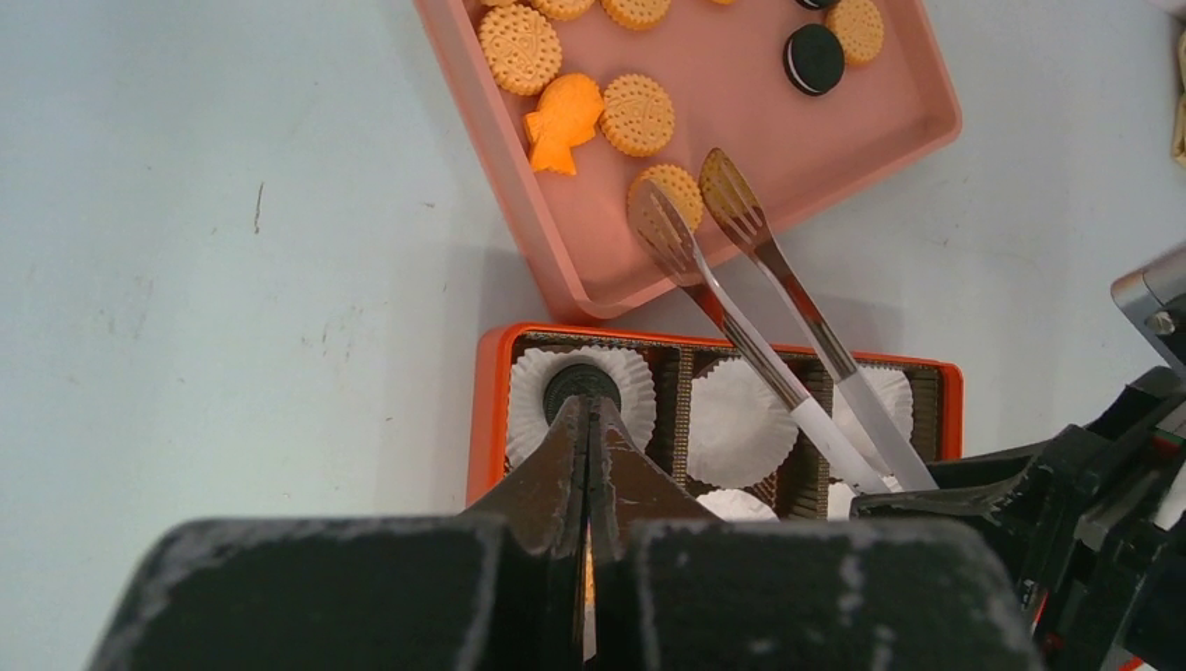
what is distance of the fish-shaped orange cookie at pixel [561, 122] to the camera
In inches, please. A rough figure will do. Write numbers in words. thirteen inches
Can the hand, opened 1 inch, get around the black cookie at pixel [813, 55]? nope
